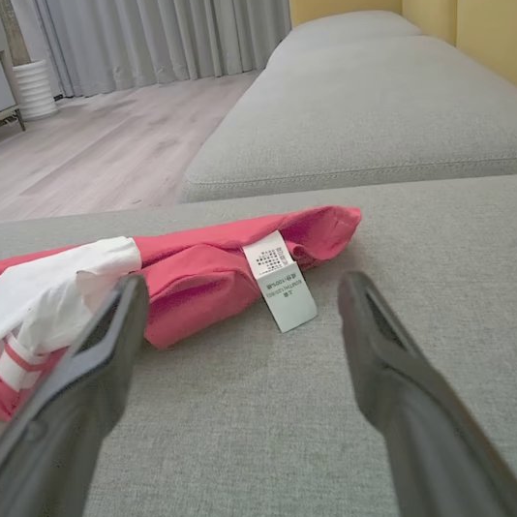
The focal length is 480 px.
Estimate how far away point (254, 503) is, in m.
0.188
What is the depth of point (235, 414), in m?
0.225
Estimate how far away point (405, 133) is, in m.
0.636
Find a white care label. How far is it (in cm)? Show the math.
Position in the image: (277, 273)
Endpoints: (260, 240), (302, 324)
Size in pixels = sqrt((302 - 260)^2 + (324 - 240)^2) = 94 px
Actual size ≈ 5.6 cm
Distance from the camera = focal length * actual size / size in pixels = 480 * 5.6 / 94 = 28.6 cm
